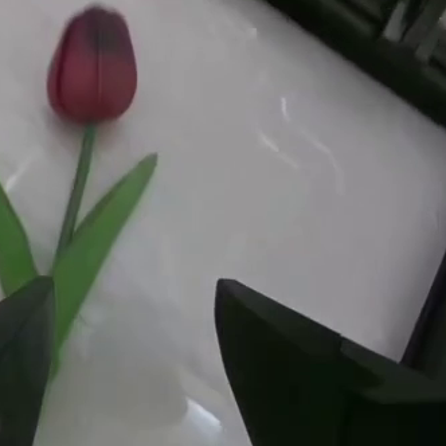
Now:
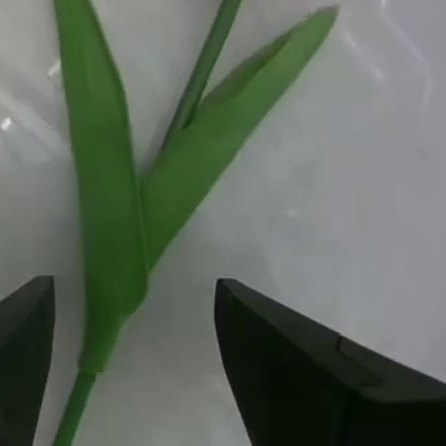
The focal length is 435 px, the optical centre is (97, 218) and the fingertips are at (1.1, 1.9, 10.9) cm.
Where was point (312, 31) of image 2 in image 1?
[141, 172]
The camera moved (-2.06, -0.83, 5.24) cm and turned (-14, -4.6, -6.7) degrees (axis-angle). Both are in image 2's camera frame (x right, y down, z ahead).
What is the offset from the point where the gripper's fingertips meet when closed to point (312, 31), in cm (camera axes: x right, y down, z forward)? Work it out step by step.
Same point in image 1: (141, 172)
Lens distortion: small
With the camera's turn undone = (141, 172) rotated by (14, 4.6, 6.7) degrees = (192, 66)
Parallax in x = 192 − 312 = -120 px
Pixels from centre = 192 − 97 = 95 px
Depth = (focal length × move right − pixels from centre × move ahead) / parallax = (435 × (-2.06) − 95 × 5.24) / (-120) = (-896.1 − 497.8) / (-120) = -1393.9 / (-120) = 11.6 cm
Right of the camera = (x − centre x) × depth / focal length = (312 − 97) × 11.6 / 435 = 5.7 cm
Down from the camera = (y − centre y) × depth / focal length = (31 − 218) × 11.6 / 435 = -5.0 cm
Offset = (right, down, depth) − fingertips = (5.7, -5.0, 11.6) − (1.1, 1.9, 10.9) = (4.6, -6.9, 0.7) cm
Is that point where the fingertips would close? no
